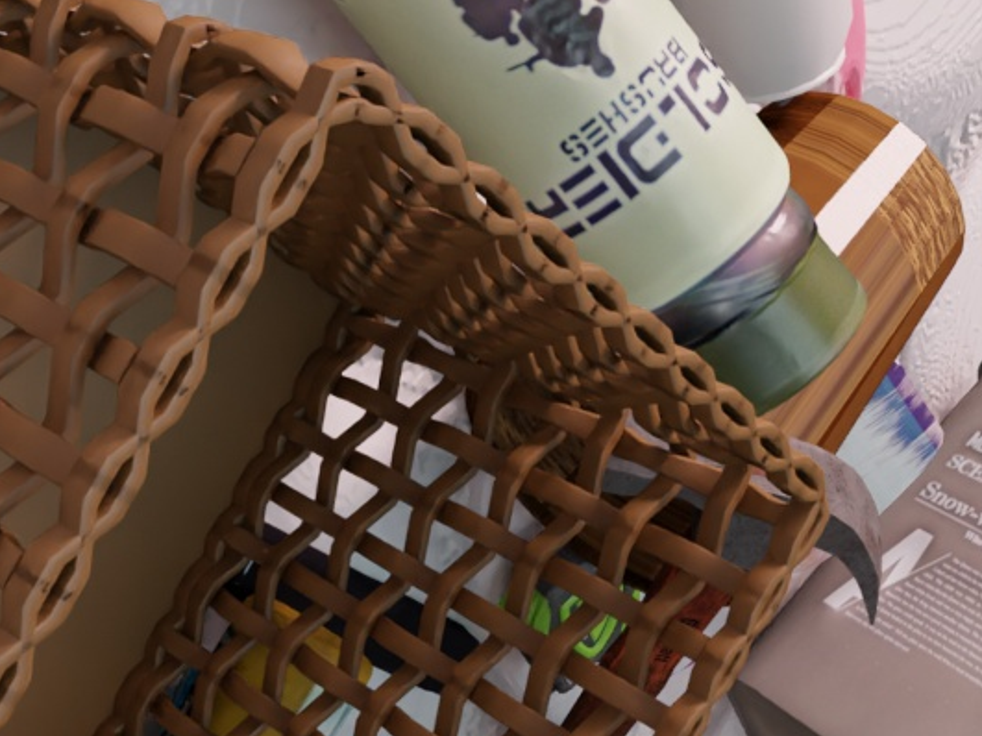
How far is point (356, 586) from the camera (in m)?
0.651
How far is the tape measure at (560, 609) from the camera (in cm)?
72.2
